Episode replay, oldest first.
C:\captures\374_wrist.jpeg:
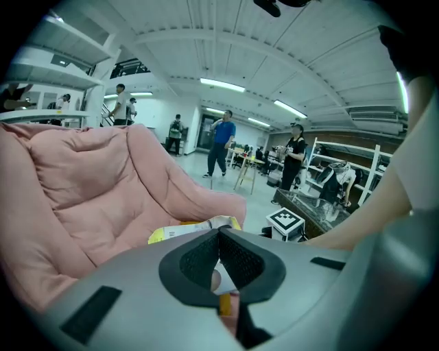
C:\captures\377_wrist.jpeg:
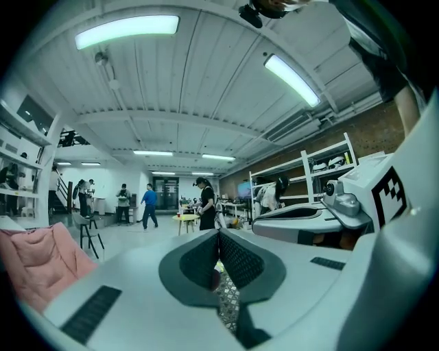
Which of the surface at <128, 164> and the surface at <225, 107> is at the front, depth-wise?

the surface at <225, 107>

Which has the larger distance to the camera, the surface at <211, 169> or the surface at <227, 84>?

the surface at <211, 169>

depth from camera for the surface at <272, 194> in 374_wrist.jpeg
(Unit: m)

2.53 metres

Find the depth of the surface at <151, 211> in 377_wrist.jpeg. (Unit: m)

3.17 metres

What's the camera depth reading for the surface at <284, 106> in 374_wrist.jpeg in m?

2.48 metres

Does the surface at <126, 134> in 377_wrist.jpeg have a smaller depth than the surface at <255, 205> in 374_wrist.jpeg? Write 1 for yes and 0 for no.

0

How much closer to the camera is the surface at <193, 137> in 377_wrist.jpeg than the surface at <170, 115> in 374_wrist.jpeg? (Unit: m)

1.00 metres

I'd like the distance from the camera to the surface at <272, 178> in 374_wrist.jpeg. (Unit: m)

3.23 metres

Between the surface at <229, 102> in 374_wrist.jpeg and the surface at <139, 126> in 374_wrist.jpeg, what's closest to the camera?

the surface at <139, 126> in 374_wrist.jpeg

